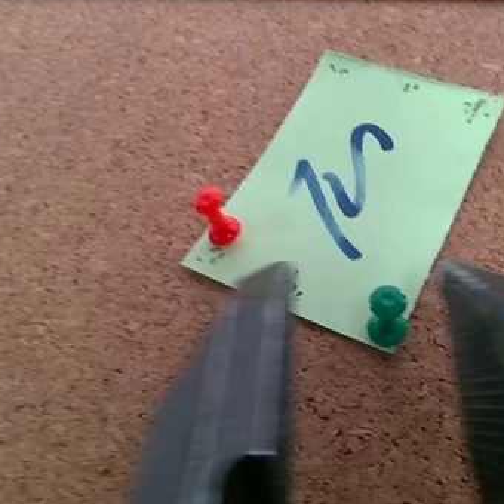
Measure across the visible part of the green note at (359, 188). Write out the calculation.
Physical size: about 5.0 cm
Edge pixels: (269, 148), (449, 228)
Apparent size = sqrt((449 - 269)^2 + (228 - 148)^2) = 197 px
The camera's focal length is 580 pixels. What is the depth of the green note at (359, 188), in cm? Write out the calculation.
Depth = focal length * physical size / apparent size = 580 * 5.0 / 197 = 14.7 cm
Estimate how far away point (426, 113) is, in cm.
15.2
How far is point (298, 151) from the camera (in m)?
0.148
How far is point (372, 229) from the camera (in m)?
0.132
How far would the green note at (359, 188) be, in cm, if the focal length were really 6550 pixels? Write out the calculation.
Depth = focal length * physical size / apparent size = 6550 * 5.0 / 197 = 166.2 cm
